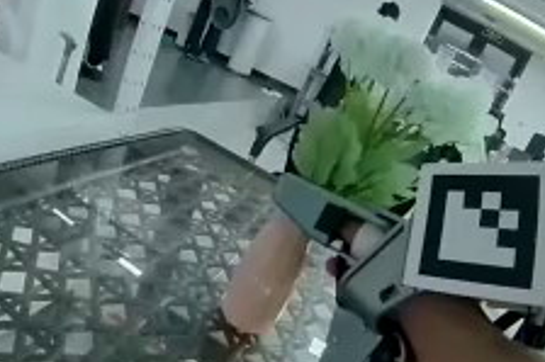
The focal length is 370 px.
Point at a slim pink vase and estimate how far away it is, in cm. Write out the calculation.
Pixel: (268, 270)
Opposite edges: (241, 262), (294, 288)
Size in pixels = √((294 − 241)² + (288 − 262)²) = 59 px
Physical size ≈ 5.0 cm
Distance = focal length × physical size / size in pixels = 370 × 5.0 / 59 = 31.4 cm
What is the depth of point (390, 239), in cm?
18.1
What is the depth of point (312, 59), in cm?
414.1
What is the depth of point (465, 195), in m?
0.159
